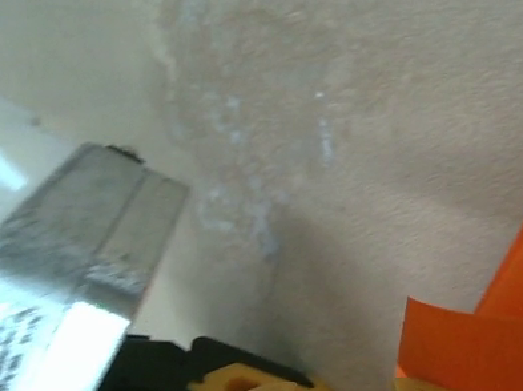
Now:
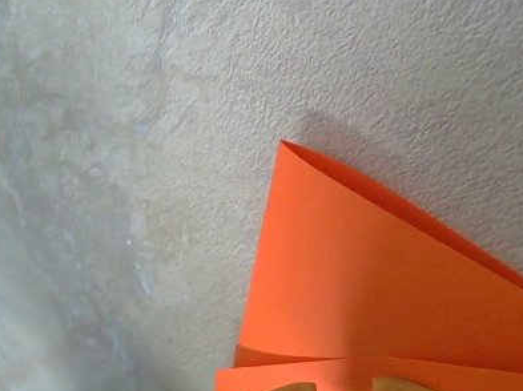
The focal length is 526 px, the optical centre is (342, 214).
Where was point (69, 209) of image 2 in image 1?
[244, 68]
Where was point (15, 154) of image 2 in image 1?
[186, 14]
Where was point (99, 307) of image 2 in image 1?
[249, 182]
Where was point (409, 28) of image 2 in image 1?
out of view
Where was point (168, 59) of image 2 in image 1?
out of view
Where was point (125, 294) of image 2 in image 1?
[293, 160]
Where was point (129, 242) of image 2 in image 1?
[320, 95]
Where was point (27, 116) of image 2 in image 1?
out of view
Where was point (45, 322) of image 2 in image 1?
hidden
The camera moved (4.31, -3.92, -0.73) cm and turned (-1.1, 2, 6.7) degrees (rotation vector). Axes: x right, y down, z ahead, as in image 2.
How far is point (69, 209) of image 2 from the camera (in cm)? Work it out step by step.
Match in image 1: (244, 68)
Lens distortion: small
Corrected for the turn = (244, 68) rotated by (1.1, -2, -6.7) degrees = (207, 70)
Parallax in y = 70 - 209 = -139 px
Pixels from centre = 70 - 214 = -144 px
Depth = (focal length * move down - pixels from centre * move ahead) / parallax = (526 * (-3.92) - (-144) * (-0.73)) / (-139) = (-2061.92 - 105.12) / (-139) = -2167.04 / (-139) = 15.6 cm
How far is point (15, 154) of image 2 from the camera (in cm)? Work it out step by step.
Match in image 1: (186, 14)
Lens distortion: small
Corrected for the turn = (186, 14) rotated by (1.1, -2, -6.7) degrees = (141, 21)
Parallax in y = 21 - 154 = -133 px
Pixels from centre = 21 - 214 = -193 px
Depth = (focal length * move down - pixels from centre * move ahead) / parallax = (526 * (-3.92) - (-193) * (-0.73)) / (-133) = (-2061.92 - 140.89) / (-133) = -2202.81 / (-133) = 16.6 cm
